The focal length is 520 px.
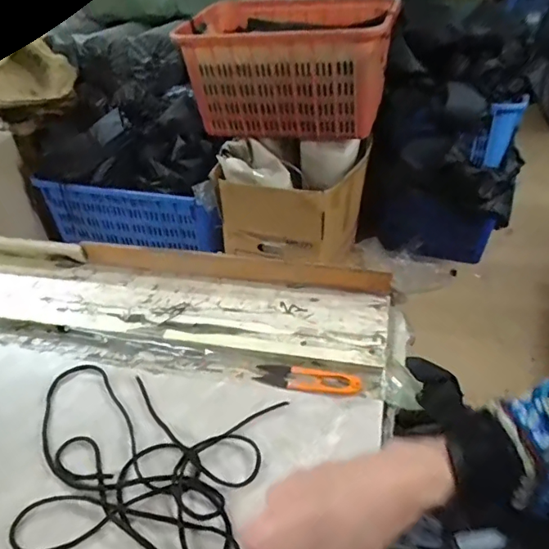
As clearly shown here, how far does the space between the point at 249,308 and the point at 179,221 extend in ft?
3.434

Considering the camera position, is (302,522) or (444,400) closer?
(302,522)

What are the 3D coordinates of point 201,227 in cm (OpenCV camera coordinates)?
(-21.7, -13.9, 154.0)

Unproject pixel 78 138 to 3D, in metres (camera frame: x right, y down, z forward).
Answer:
(-0.625, -0.433, 1.656)

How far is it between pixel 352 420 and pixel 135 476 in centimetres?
18.7

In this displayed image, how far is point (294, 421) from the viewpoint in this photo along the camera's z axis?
45.6 cm

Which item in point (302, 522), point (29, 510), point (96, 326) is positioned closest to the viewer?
point (302, 522)

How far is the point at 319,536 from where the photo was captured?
297mm

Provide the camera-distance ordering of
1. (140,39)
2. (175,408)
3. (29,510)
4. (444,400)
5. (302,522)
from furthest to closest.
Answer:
(140,39) > (444,400) > (175,408) > (29,510) > (302,522)

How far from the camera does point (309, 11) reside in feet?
5.190

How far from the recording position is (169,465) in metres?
0.429

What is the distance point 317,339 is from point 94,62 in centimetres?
167.2

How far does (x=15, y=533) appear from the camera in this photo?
38.5 centimetres

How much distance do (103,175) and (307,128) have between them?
2.200 ft

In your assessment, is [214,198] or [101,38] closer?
[214,198]

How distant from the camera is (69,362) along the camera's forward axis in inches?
20.62

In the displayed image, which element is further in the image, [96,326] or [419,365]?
[419,365]

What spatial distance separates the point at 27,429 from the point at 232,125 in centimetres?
116.5

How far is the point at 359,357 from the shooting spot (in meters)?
0.497

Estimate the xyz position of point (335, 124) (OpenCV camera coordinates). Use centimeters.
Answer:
(16.4, -40.4, 138.8)

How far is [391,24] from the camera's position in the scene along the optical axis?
125.1cm

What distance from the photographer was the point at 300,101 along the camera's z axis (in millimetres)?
1367

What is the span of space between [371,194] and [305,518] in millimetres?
1526
